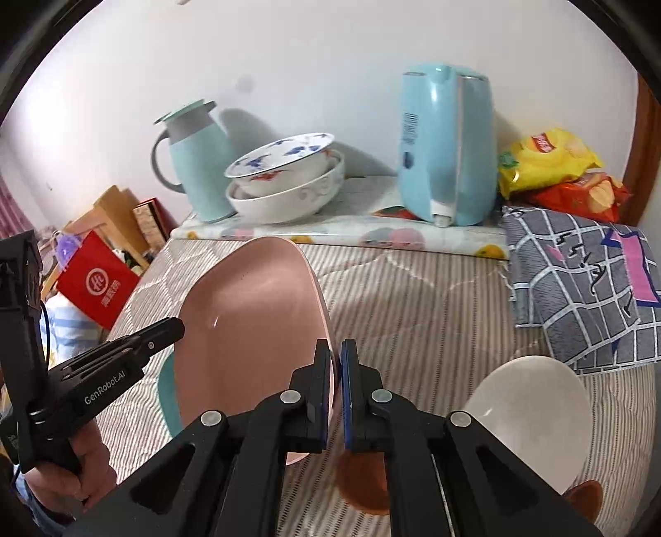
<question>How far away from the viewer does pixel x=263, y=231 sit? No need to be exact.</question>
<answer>37 cm.</answer>
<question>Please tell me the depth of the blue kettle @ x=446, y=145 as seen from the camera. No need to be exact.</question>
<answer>18 cm.</answer>
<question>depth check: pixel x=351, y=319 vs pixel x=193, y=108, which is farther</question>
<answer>Pixel x=193, y=108.</answer>
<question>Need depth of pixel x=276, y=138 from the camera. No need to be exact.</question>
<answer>43 cm.</answer>
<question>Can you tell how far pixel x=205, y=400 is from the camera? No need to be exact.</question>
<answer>17 cm.</answer>
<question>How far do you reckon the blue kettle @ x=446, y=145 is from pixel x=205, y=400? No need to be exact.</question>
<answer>30 cm.</answer>
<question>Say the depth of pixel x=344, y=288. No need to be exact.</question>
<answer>30 cm.</answer>
